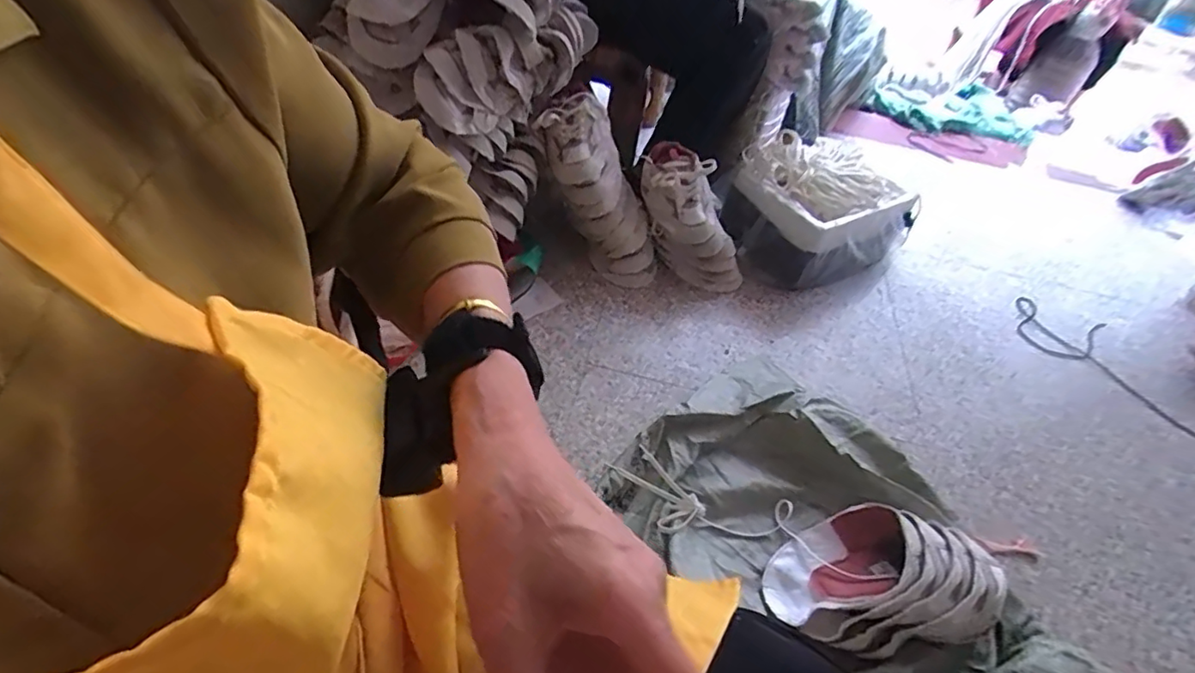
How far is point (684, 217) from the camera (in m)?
0.98
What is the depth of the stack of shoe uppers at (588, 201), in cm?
100.2
